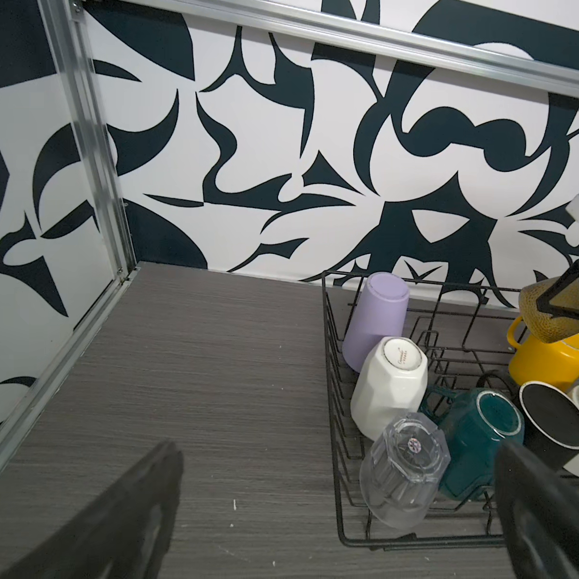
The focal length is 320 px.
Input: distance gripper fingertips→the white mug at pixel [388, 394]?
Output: 27.6 centimetres
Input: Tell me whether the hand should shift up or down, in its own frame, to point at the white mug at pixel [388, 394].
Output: Down
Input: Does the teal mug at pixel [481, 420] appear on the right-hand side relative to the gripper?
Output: Yep
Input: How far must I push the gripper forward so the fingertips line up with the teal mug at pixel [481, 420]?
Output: 16.5 centimetres
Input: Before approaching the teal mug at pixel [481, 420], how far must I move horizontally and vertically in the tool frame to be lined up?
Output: 15.0 centimetres right and 17.6 centimetres down
